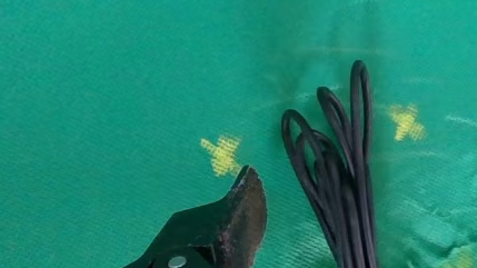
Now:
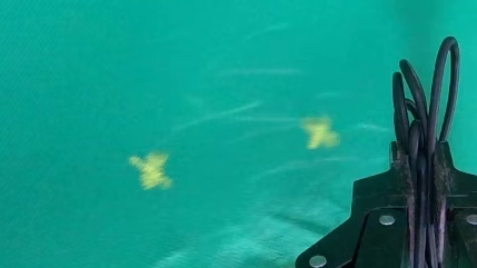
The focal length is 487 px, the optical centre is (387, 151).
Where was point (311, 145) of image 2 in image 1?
[397, 136]
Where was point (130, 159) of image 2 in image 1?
[201, 142]
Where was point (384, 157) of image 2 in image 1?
[474, 155]
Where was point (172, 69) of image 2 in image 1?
[250, 44]
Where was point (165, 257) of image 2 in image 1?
hidden
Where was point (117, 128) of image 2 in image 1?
[188, 107]
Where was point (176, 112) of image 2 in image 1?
[252, 93]
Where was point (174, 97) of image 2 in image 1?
[250, 75]
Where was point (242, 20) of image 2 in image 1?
out of view
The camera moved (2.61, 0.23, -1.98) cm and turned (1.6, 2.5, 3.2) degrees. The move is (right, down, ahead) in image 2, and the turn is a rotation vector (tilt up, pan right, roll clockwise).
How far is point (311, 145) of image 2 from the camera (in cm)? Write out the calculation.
Same point in image 1: (397, 136)
Lens distortion: small
Without the rotation = (397, 136) rotated by (-1.6, -2.5, -3.2) degrees = (375, 150)
Disparity in x = 375 - 311 = 64 px
Pixels from centre = 375 - 387 = -12 px
Depth = (focal length * move right - pixels from centre * move ahead) / disparity = (487 * 2.61 - (-12) * (-1.98)) / 64 = (1271.07 - 23.76) / 64 = 1247.31 / 64 = 19.5 cm
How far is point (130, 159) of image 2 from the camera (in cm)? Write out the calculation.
Same point in image 1: (201, 142)
Lens distortion: small
Without the rotation = (201, 142) rotated by (-1.6, -2.5, -3.2) degrees = (176, 167)
Disparity in x = 176 - 130 = 46 px
Pixels from centre = 176 - 387 = -211 px
Depth = (focal length * move right - pixels from centre * move ahead) / disparity = (487 * 2.61 - (-211) * (-1.98)) / 46 = (1271.07 - 417.78) / 46 = 853.29 / 46 = 18.5 cm
